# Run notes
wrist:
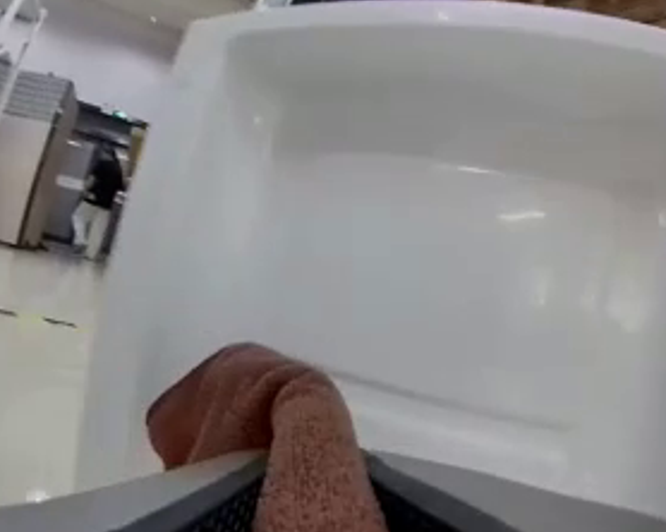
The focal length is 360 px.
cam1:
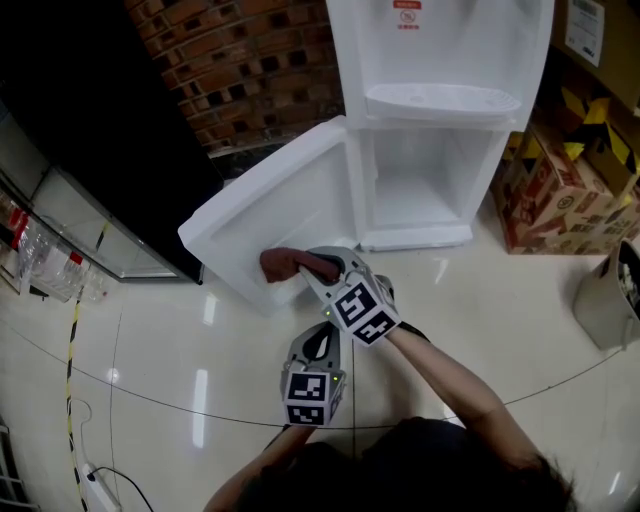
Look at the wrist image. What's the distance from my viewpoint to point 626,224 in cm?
About 13.0cm.
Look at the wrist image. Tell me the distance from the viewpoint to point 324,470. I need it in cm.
About 8.0cm.
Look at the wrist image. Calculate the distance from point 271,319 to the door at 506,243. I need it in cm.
About 10.9cm.
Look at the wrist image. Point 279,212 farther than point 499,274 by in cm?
About 2.7cm.
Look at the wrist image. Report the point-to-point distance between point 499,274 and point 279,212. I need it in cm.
About 10.3cm.
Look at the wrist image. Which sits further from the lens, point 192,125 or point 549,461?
Point 192,125.
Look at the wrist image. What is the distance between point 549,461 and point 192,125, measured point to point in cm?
About 21.8cm.
